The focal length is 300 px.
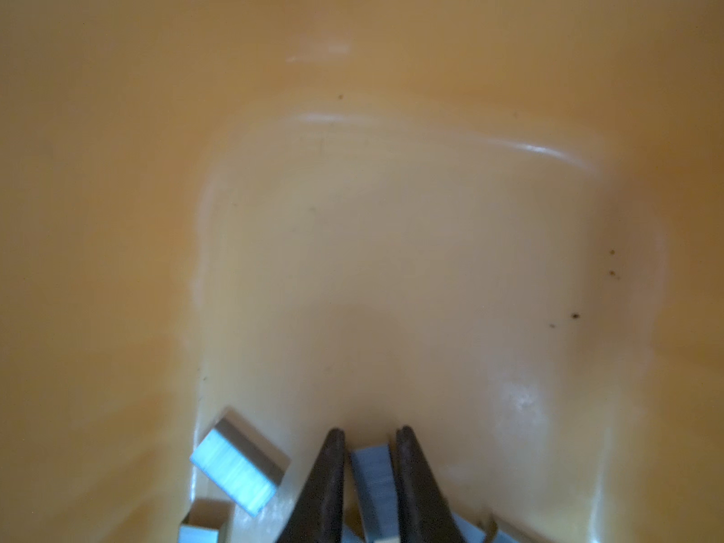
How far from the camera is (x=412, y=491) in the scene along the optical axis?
0.07m

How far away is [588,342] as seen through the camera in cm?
9.0

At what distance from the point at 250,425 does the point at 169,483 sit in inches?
1.22

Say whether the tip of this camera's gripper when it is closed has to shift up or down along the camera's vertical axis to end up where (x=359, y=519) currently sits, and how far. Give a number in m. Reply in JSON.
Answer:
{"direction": "down", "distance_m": 0.023}

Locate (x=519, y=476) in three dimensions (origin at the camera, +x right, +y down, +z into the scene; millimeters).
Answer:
(49, 59, 93)

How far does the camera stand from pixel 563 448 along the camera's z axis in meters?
0.09

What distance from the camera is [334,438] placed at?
3.43 inches

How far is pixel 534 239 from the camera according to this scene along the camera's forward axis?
9.0 cm

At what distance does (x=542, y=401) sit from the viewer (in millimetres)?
92

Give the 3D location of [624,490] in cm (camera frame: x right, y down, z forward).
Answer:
(7.9, 6.2, 8.9)

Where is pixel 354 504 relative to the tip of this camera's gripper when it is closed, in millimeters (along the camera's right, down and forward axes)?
(-4, 19, 2)

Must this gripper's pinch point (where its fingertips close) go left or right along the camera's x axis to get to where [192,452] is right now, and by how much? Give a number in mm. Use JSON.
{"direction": "left", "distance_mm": 54}

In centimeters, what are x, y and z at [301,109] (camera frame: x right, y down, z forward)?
(-1.8, -4.6, 9.3)

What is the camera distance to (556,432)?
9.2cm

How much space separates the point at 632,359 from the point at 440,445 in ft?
0.20

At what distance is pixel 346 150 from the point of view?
0.09 metres

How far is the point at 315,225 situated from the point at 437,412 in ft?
0.22

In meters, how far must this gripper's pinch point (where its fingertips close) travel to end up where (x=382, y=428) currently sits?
0.007

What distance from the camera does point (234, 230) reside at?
0.320ft

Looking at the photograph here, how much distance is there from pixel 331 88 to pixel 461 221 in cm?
5.3

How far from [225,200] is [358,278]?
0.158ft
